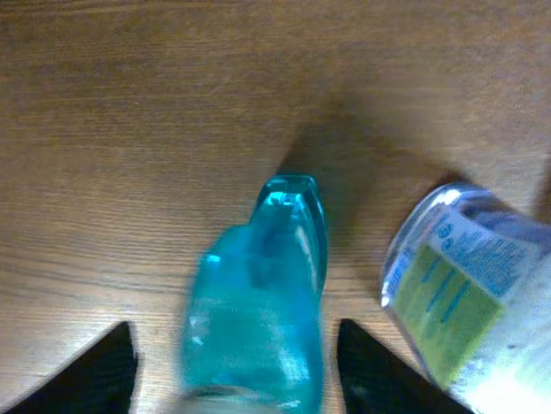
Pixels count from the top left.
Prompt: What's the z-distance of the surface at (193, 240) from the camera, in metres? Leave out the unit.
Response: 0.220

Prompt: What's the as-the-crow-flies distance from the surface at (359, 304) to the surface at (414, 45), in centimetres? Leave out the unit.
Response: 14.4

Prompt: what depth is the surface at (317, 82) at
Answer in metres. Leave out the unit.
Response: 0.199

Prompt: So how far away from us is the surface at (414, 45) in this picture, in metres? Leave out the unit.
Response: 0.194

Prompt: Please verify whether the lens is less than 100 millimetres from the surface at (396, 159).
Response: No.

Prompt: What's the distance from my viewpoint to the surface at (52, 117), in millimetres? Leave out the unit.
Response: 205

